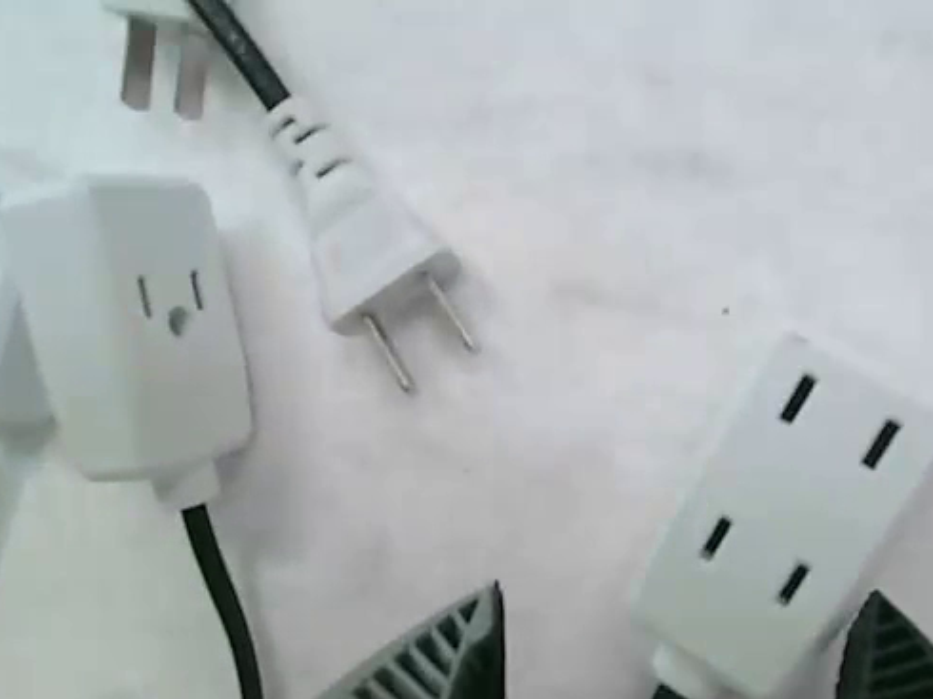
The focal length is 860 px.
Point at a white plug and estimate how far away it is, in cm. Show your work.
Pixel: (827, 452)
Edges: (688, 698), (869, 378)
Apparent size = sqrt((869 - 688)^2 + (698 - 378)^2) = 368 px
Physical size: about 5.7 cm
Depth = focal length * physical size / apparent size = 860 * 5.7 / 368 = 13.3 cm
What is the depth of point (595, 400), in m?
0.145
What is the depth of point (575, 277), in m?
0.143
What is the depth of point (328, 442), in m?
0.161
